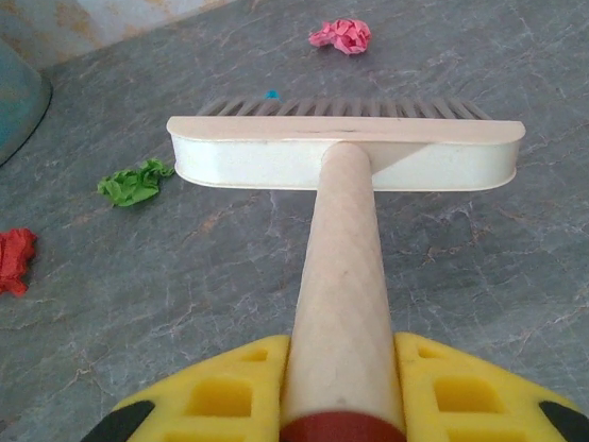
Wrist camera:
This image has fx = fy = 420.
**Question:** If the only one of the wooden handle located at (341, 370) and the green scrap located at (125, 187) left unmoved is the one nearest the lens, is the wooden handle located at (341, 370) left unmoved?
**Answer:** Yes

**Question:** Compared with the green scrap located at (125, 187), which side edge of the frame is the pink scrap located at (348, 35) farther from, left or right?
**Answer:** Left

**Question:** Pulling a string tight with the green scrap located at (125, 187) as the anchor and the pink scrap located at (348, 35) as the far end, which way does it stretch in the image, left or right?
**Answer:** Right

**Question:** If both were identical tools, which would look larger to this wrist camera, the wooden handle located at (341, 370) or the pink scrap located at (348, 35)?
**Answer:** The wooden handle

